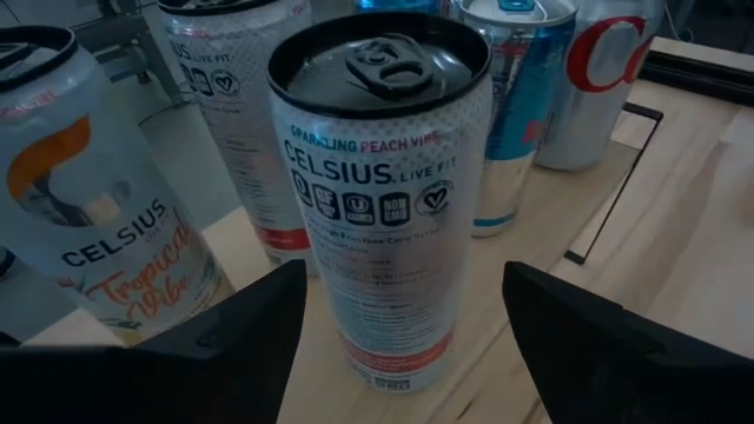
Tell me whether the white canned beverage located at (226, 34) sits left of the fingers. yes
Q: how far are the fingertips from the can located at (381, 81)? about 55 millimeters
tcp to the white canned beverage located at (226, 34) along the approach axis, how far about 44 millimeters
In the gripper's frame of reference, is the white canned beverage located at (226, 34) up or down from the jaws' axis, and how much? 69 millimeters up
